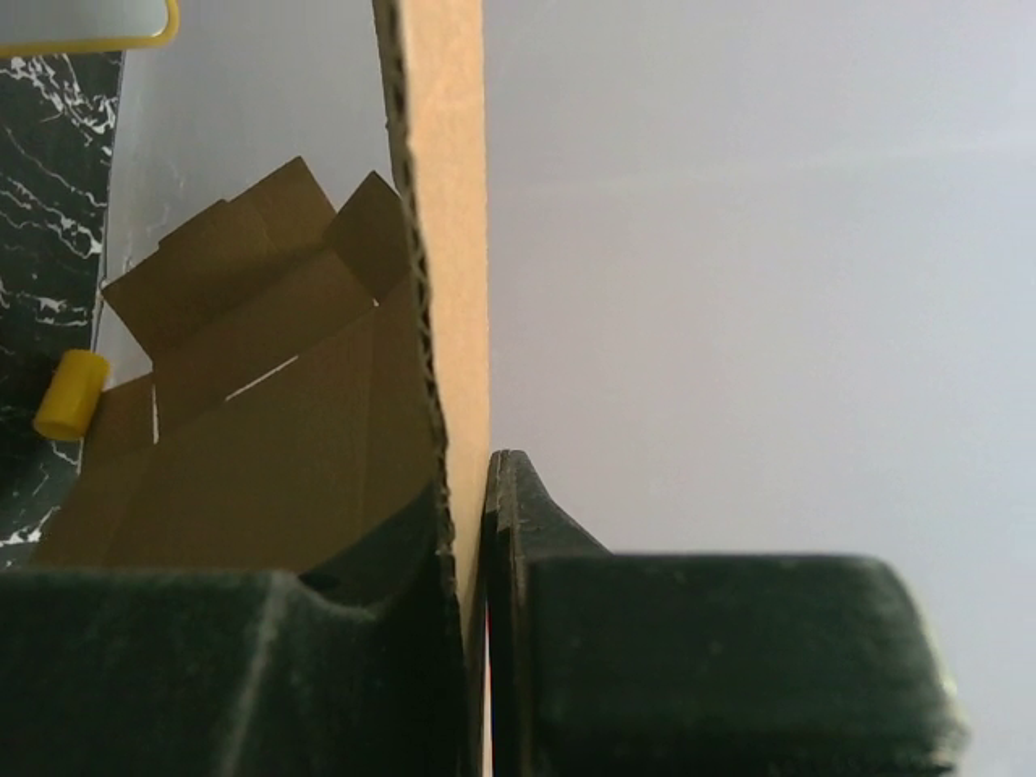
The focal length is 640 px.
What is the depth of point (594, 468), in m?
0.448
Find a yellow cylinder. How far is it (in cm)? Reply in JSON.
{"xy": [62, 416], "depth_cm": 41.3}
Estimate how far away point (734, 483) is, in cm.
43.9
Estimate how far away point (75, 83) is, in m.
0.481
